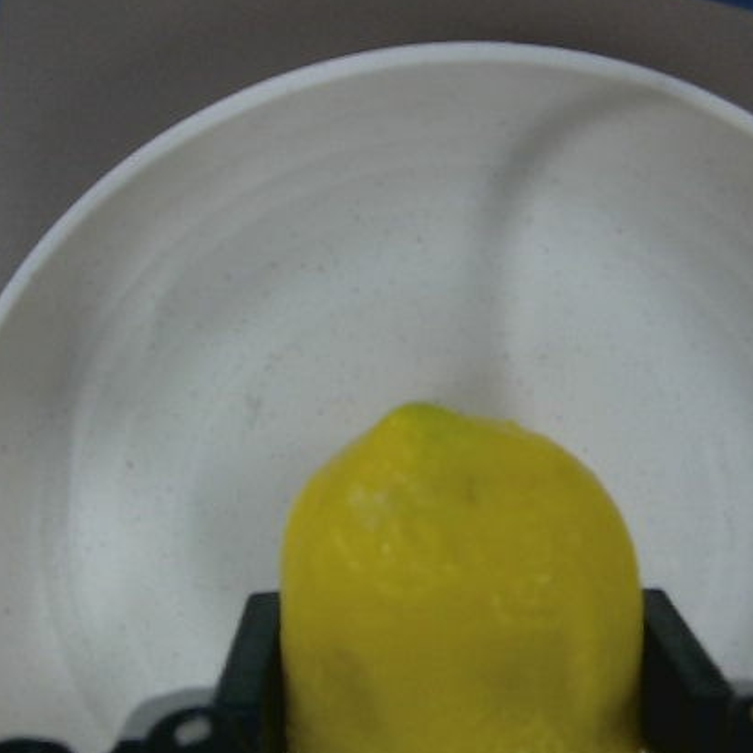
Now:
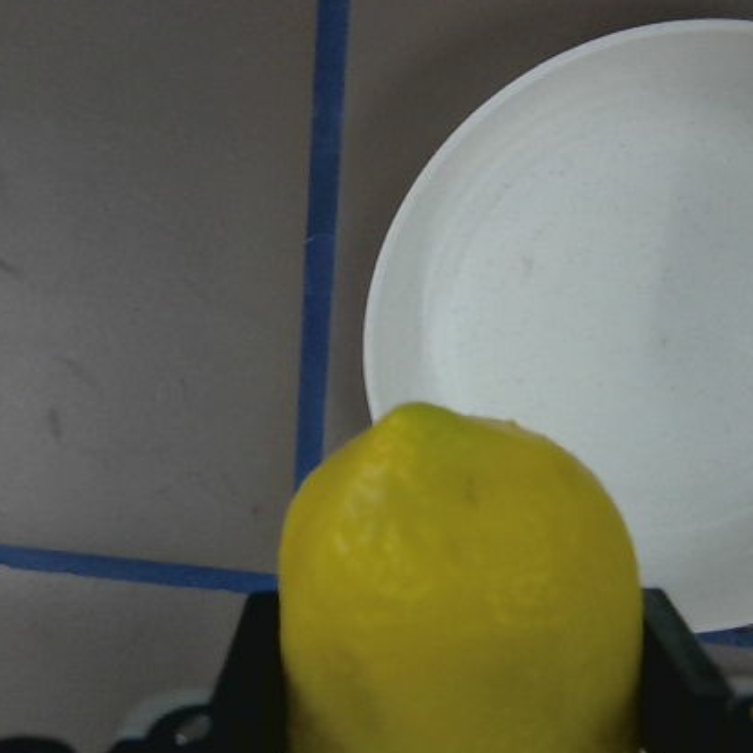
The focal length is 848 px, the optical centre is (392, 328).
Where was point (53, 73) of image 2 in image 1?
out of view
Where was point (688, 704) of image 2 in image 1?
on the gripper
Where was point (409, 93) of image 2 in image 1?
[90, 107]
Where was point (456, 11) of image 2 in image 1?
out of view
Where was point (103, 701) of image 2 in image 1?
out of view
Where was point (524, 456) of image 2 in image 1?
moved
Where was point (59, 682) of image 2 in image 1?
out of view
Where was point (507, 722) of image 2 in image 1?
moved
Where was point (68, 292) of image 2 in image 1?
out of view
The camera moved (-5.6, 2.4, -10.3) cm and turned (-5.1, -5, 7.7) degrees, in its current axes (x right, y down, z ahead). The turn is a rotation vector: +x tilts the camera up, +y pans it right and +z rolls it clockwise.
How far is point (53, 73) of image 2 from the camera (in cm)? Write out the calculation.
Match in image 1: out of view, so can't triangulate
Estimated depth ≈ 27.4 cm
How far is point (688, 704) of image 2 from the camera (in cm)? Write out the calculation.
Match in image 1: it moves with the camera, so can't triangulate
Estimated depth ≈ 12.1 cm
